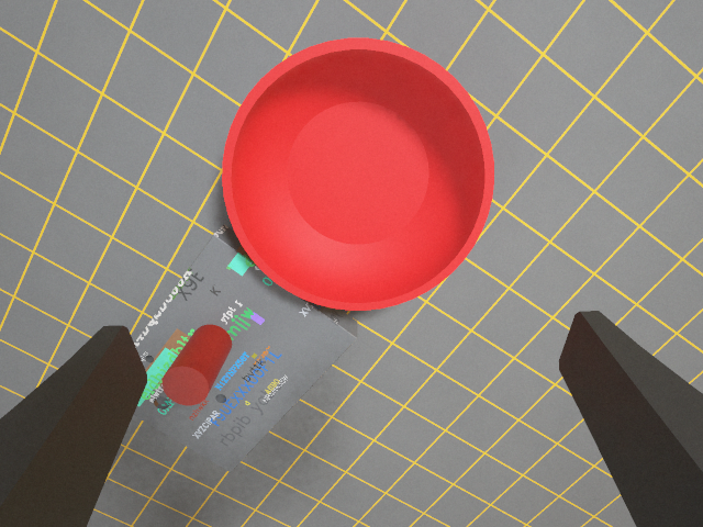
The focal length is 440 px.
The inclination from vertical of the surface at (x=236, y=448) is 90°.
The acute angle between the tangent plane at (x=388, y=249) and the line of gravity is 56°.
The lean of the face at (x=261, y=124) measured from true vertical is 32°.
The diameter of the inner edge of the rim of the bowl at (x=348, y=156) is 0.115 m.
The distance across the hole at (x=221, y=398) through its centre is 0.006 m.
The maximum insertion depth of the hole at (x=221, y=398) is 0.005 m.
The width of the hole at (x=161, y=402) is 0.010 m.
